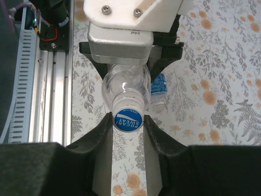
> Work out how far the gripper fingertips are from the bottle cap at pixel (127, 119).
~1.4cm
